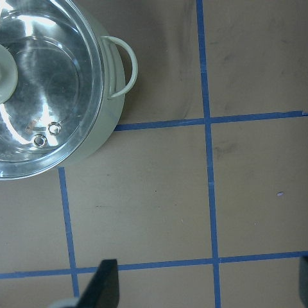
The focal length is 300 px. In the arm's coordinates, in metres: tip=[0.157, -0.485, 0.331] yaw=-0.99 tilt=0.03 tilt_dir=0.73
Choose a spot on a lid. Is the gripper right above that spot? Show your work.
Lid: pixel (36, 89)
Where the gripper would land: (193, 176)
Offset right in the image ≈ -0.192 m
Offset up in the image ≈ 0.127 m
Image right, in the arm's axes = (cos(yaw), sin(yaw)) = (cos(-0.99), sin(-0.99)) = (0.549, -0.836)
Image up, in the arm's axes = (-sin(yaw), cos(yaw)) = (0.836, 0.549)
Move = offset right * image right + offset up * image up = -0.192 * (0.549, -0.836) + 0.127 * (0.836, 0.549) = (0.001, 0.230) m
New position = tip + move = (0.157, -0.485) + (0.001, 0.230) = (0.158, -0.255) m
Distance to move = sqrt(0.001^2 + 0.230^2) = 0.230 m
Lined up (within 0.02 m)? 0.230 >= 0.02, so no
